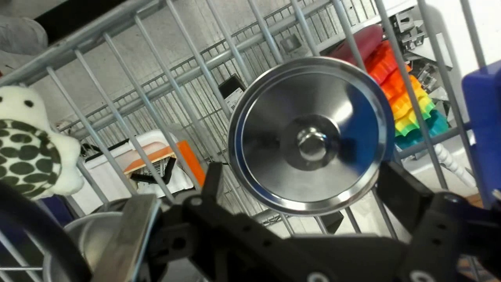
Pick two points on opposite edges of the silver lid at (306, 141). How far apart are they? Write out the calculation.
Real size ≈ 10.2 cm
Edges: (268, 206), (352, 65)
Apparent size = √((352 - 268)² + (206 - 65)²) = 164 px
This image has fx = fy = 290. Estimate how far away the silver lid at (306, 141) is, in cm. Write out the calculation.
Depth = focal length × real size / apparent size = 290 × 10.2 / 164 = 18.0 cm
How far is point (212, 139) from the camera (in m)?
0.840
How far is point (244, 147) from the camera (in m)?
0.185
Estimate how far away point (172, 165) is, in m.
0.575
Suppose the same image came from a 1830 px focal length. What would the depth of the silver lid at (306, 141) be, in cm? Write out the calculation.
Depth = focal length × real size / apparent size = 1830 × 10.2 / 164 = 113.8 cm
